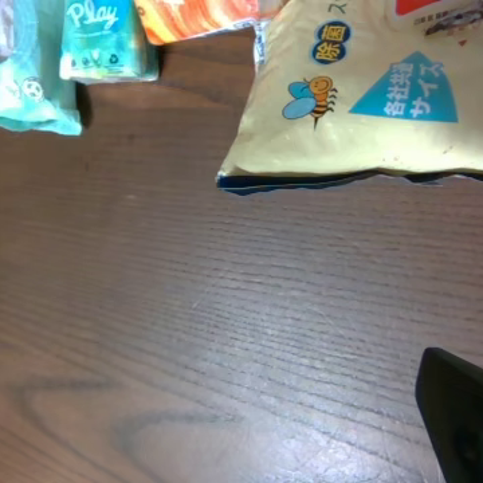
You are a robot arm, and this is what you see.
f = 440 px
**Q: in the gripper's own frame, how should the end effector translate to align with the small teal pack at <109, 52>?**
left: 38 mm, up: 66 mm

**To reach the snack bag at <419, 102>, how far do I go left or right, up or down, forward or back?**
right: 74 mm, up: 54 mm, forward: 69 mm

**Would the small teal pack at <109, 52> remain out ahead of the end effector after it moves 100 mm forward?**
yes

